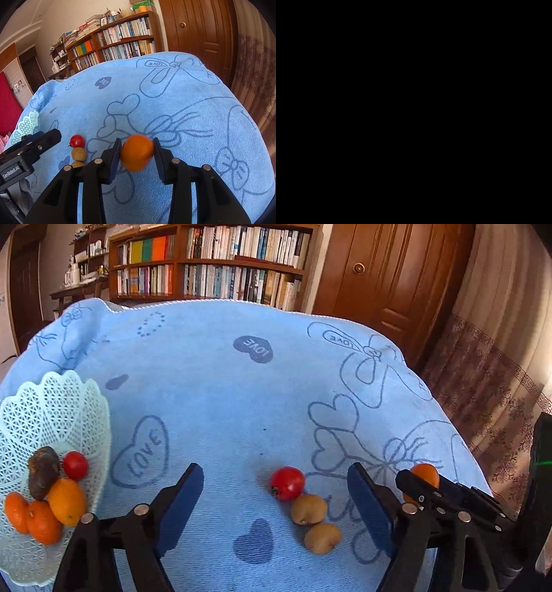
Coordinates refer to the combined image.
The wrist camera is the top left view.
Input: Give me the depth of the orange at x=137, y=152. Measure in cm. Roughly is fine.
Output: 10 centimeters
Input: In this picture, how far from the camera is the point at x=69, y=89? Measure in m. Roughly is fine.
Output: 0.39 meters
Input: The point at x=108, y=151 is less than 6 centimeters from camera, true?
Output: no
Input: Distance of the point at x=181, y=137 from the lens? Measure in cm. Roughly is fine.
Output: 15 centimeters
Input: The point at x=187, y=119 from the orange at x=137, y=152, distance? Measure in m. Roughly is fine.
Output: 0.12 meters
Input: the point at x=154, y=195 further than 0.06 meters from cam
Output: yes
